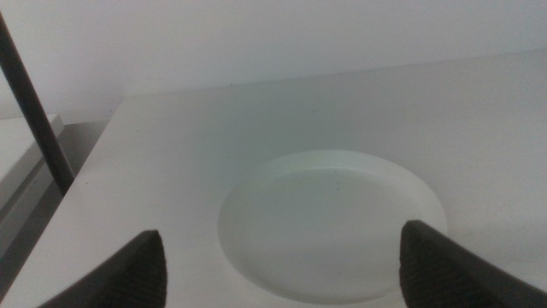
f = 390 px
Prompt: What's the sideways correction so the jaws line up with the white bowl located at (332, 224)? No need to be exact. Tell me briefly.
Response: 5 centimeters right, approximately.

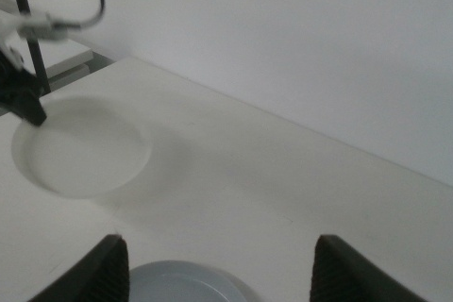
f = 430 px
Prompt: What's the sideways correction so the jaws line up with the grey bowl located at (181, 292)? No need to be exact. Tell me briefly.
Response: 3 centimeters left, approximately.

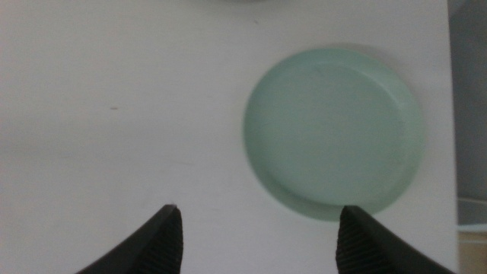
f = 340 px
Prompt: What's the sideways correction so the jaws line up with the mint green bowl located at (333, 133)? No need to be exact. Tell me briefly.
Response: 9 centimeters right, approximately.

